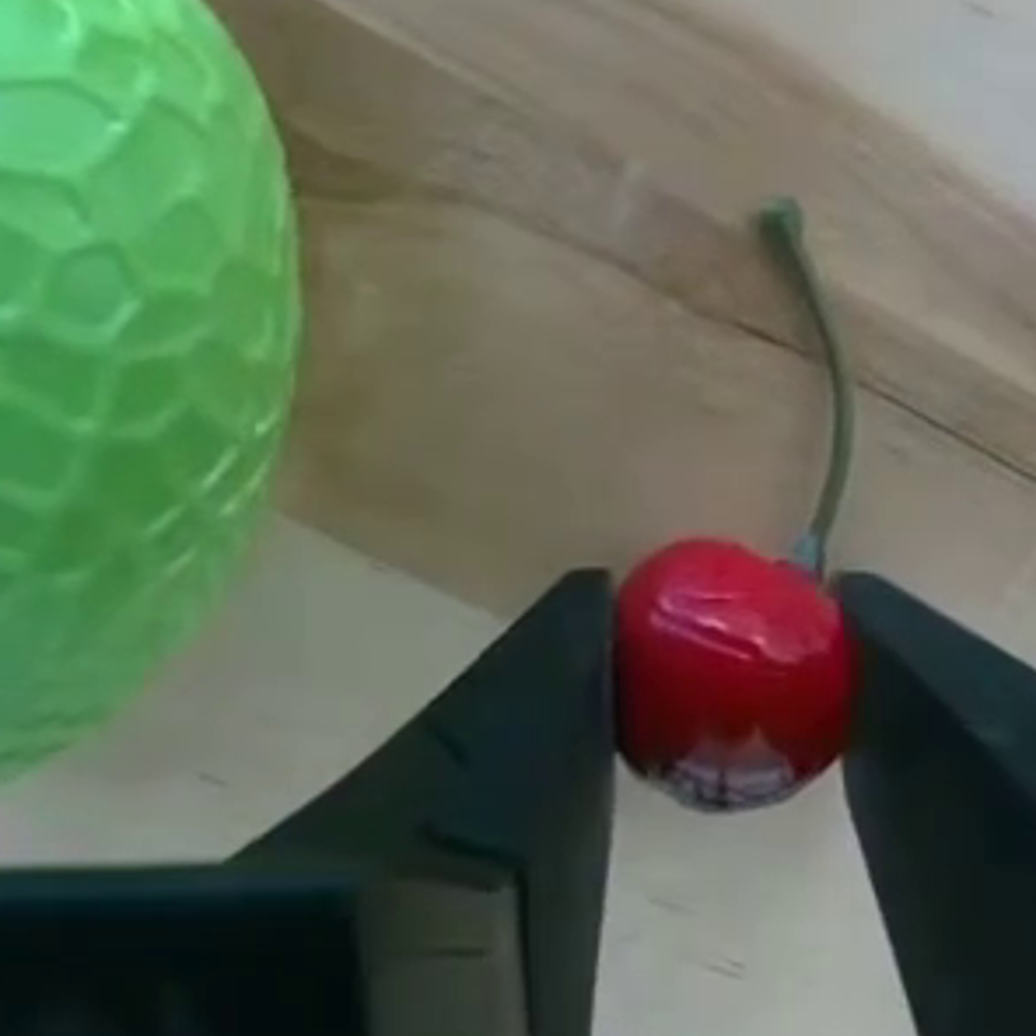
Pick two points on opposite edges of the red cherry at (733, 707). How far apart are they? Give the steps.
True span ≈ 2.3 cm
Endpoints: (733, 540), (733, 806)
Span in the image = 806 − 540 = 266 px
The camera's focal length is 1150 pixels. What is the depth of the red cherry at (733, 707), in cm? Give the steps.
Distance from the camera = focal length × true span / span in the image = 1150 × 2.3 / 266 = 9.9 cm
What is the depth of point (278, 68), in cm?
9.9
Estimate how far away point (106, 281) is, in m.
0.068
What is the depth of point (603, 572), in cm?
10.6
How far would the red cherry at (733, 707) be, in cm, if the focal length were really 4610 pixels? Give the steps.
Distance from the camera = focal length × true span / span in the image = 4610 × 2.3 / 266 = 39.9 cm
